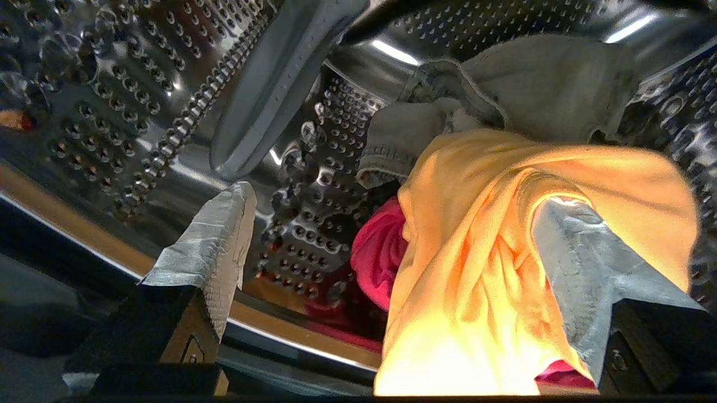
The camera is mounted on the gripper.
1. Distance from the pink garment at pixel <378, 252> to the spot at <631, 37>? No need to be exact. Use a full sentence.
Measured point to point, the spot at <631, 37> and the pink garment at pixel <378, 252> are 40 cm apart.
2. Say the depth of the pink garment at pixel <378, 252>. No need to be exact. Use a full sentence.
In this image, the depth of the pink garment at pixel <378, 252> is roughly 27 cm.
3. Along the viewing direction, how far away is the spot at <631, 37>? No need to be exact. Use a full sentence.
The distance between the lens and the spot at <631, 37> is 41 cm.
